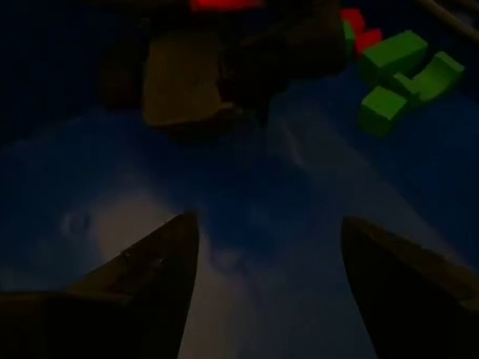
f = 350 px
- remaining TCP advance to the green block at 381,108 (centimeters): 20.4
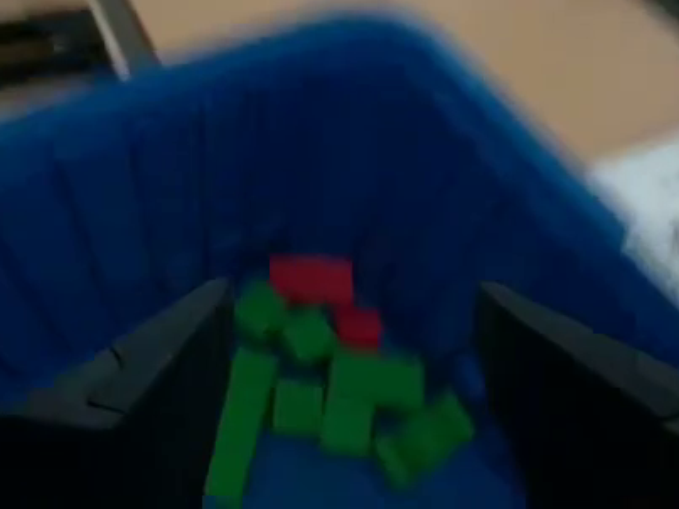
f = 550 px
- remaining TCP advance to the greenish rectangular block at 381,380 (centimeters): 19.0
